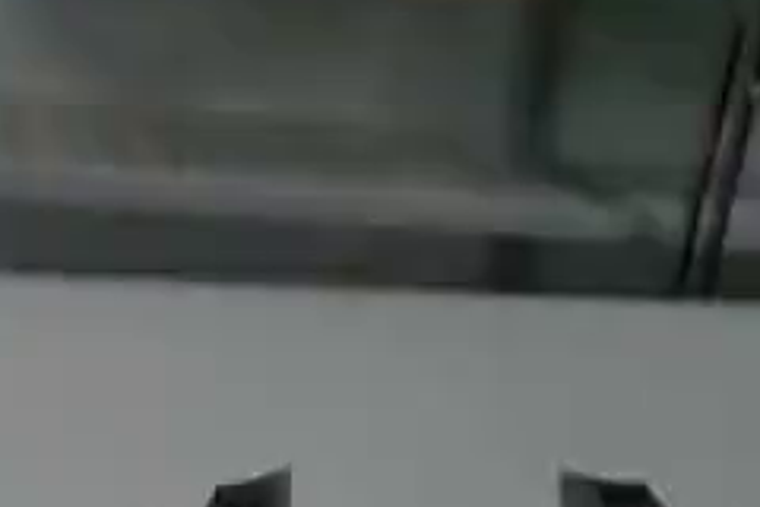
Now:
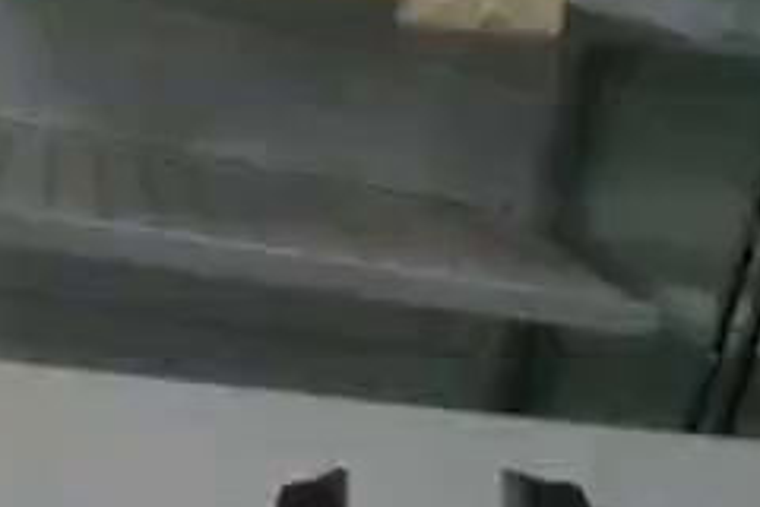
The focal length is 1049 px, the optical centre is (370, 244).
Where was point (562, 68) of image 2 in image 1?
[527, 0]
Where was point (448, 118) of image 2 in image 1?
[421, 56]
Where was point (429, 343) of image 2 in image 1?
[419, 267]
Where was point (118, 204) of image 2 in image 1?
[138, 157]
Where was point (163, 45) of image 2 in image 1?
[152, 6]
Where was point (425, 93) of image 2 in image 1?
[399, 33]
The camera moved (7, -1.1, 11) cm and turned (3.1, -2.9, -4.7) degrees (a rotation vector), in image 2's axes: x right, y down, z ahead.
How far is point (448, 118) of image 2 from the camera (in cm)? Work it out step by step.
Same point in image 1: (421, 56)
Lens distortion: small
Corrected for the turn = (421, 56) rotated by (-3.1, 2.9, 4.7) degrees = (487, 120)
Shift in x = 487 − 448 = 39 px
Pixels from centre = 487 − 370 = 117 px
Depth = (focal length × move right − pixels from centre × move ahead) / shift = (1049 × 7 − 117 × 11) / 39 = (7343 − 1287) / 39 = 6056 / 39 = 155.3 cm
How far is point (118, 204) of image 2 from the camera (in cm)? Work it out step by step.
Same point in image 1: (138, 157)
Lens distortion: small
Corrected for the turn = (138, 157) rotated by (-3.1, 2.9, 4.7) degrees = (199, 198)
Shift in x = 199 − 118 = 81 px
Pixels from centre = 199 − 370 = -171 px
Depth = (focal length × move right − pixels from centre × move ahead) / shift = (1049 × 7 − (-171) × 11) / 81 = (7343 − (-1881)) / 81 = 9224 / 81 = 113.9 cm
